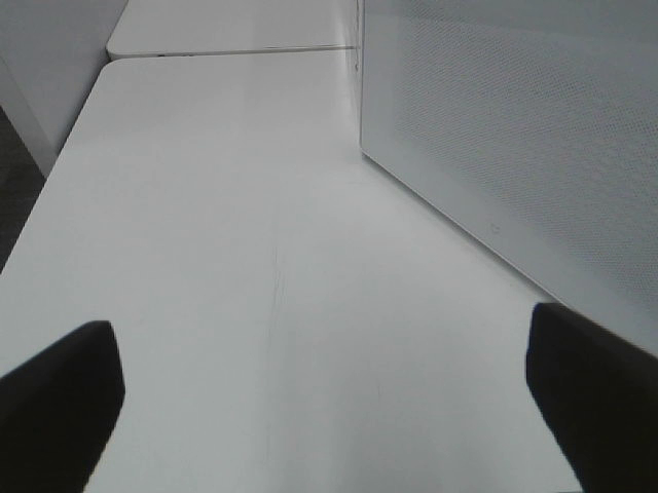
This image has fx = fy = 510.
What is the distance between the camera and pixel <293, 155> (meters)? Just the number.
0.555

How far away from the viewer does pixel <96, 302> sit (meters)? Just the number.
0.438

which of pixel <375, 141> and pixel <384, 434> does the camera see from farther away
pixel <375, 141>

I'd like the distance from the camera to pixel <106, 182>. (in meters) Just the number.
0.541

i need the depth for pixel <559, 434>
(in meters) Just the number.
0.110

How far is pixel <559, 434> away from pixel <375, 141> (meters)? Just the number.
0.420

Pixel <70, 160> is how far from the camera (meters)? Just the number.
0.567

